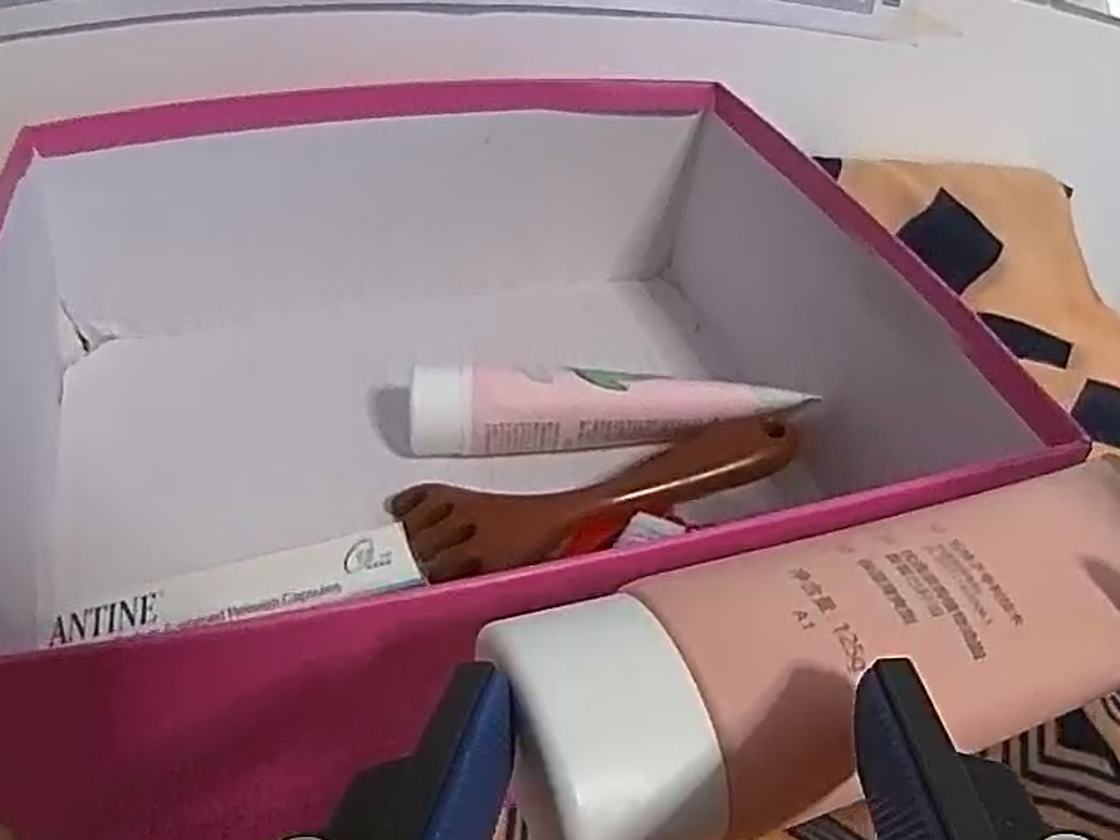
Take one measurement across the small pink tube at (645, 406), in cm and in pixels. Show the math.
Real span ≈ 14.5 cm
Endpoints: (411, 412), (812, 402)
Span in pixels = √((812 - 411)² + (412 - 402)²) = 401 px
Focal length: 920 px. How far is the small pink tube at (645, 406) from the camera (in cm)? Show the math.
Depth = focal length × real span / span in pixels = 920 × 14.5 / 401 = 33.3 cm
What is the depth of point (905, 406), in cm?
30.9
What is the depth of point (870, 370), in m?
0.323
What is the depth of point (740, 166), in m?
0.376
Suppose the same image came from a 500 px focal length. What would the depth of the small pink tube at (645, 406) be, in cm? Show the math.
Depth = focal length × real span / span in pixels = 500 × 14.5 / 401 = 18.1 cm
